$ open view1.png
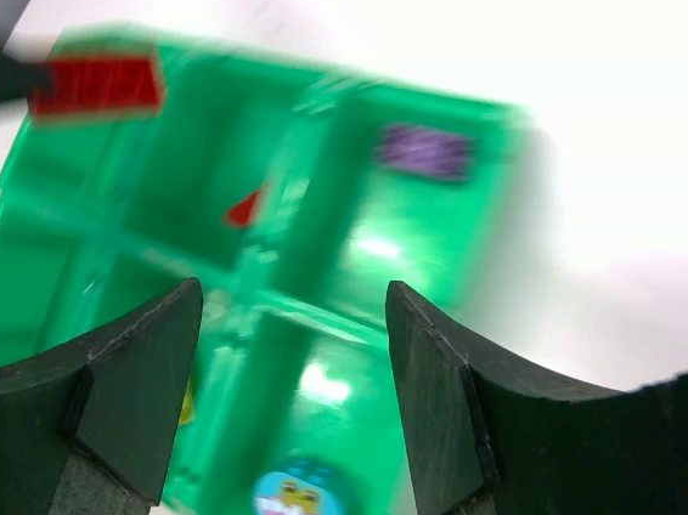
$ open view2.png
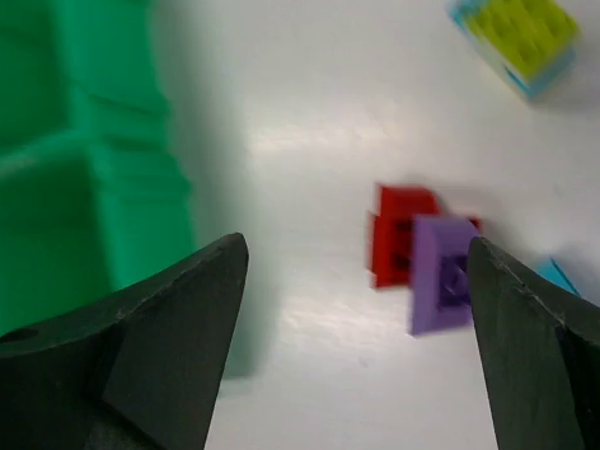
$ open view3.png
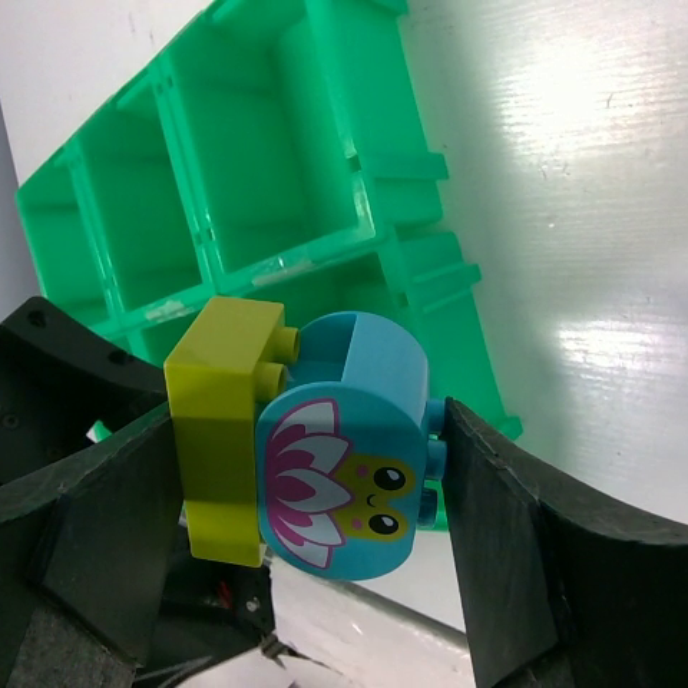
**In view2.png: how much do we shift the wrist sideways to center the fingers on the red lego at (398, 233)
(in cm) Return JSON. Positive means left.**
{"left_cm": -1.9}

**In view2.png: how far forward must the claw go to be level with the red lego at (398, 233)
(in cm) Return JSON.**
{"result_cm": 7.8}

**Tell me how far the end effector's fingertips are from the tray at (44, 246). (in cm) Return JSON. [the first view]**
{"result_cm": 35.7}

